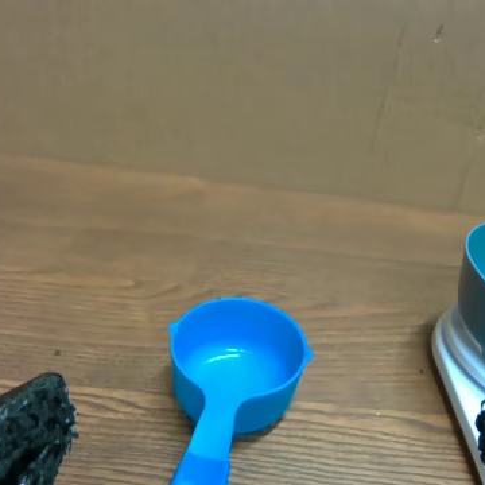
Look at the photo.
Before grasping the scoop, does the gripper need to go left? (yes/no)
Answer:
Yes
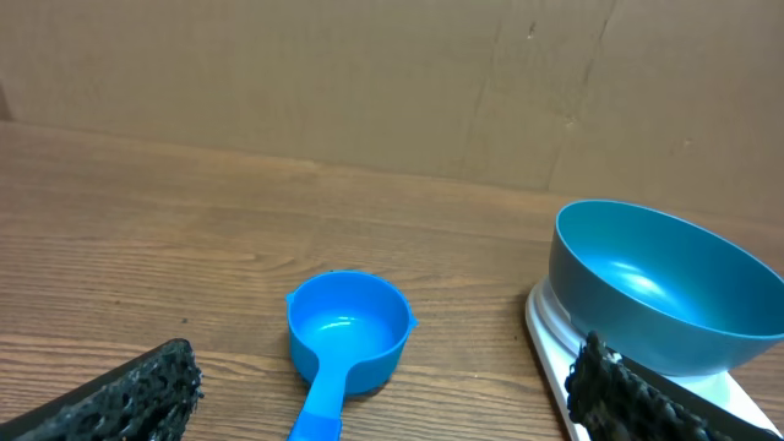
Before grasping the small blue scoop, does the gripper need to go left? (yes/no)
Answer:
Yes
